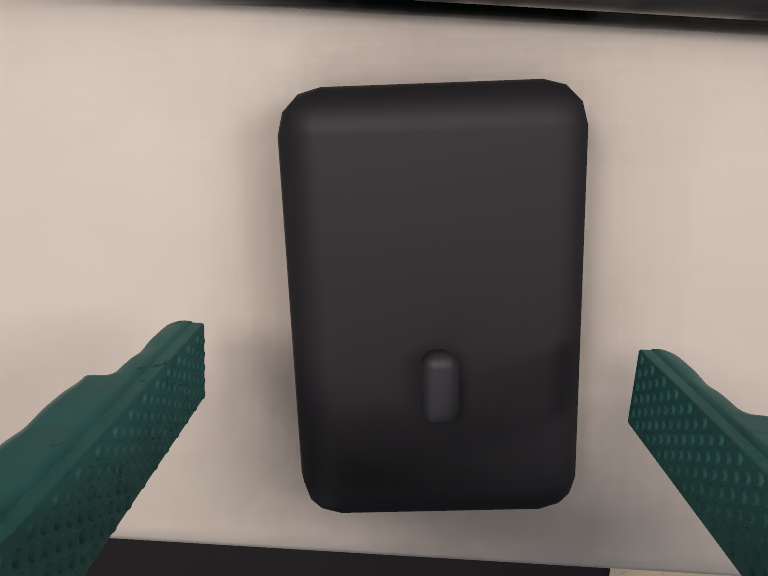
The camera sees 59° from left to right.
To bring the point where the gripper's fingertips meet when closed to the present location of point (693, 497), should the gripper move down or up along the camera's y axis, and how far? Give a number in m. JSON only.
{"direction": "down", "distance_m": 0.024}

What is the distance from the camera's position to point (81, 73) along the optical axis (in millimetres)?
233

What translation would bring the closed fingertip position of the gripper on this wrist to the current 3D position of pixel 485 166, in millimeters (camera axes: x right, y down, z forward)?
(21, -63, 2)

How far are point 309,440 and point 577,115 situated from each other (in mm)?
138

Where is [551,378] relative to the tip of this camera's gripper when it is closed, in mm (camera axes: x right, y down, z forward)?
(45, 4, 19)

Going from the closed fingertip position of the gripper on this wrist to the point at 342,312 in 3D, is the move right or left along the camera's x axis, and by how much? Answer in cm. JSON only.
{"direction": "left", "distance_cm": 2.4}

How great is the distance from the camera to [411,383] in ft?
0.744

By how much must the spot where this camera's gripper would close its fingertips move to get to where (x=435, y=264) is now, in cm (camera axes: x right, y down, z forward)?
(0.6, -3.3, 1.0)

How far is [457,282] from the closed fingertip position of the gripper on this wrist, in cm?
3.2

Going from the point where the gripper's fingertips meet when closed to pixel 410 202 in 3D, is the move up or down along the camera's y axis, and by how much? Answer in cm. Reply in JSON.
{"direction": "up", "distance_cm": 5.2}

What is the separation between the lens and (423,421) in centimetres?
23.0

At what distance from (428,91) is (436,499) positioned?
13.7cm

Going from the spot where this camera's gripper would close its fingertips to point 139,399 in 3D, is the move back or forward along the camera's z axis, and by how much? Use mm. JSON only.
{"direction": "back", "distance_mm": 54}

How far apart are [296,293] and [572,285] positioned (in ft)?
0.294

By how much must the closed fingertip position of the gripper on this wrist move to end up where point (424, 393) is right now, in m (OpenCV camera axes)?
(0.003, 0.008, 0.013)

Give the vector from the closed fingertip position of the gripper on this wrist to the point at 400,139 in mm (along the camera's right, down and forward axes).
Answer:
(-5, -70, 1)

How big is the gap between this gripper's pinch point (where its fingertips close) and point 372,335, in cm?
2.4

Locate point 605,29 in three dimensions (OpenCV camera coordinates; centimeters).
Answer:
(7.3, -8.6, 22.7)

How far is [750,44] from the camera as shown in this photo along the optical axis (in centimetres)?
22.7

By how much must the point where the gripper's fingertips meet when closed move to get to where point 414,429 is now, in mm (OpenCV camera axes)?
(0, 22, 24)
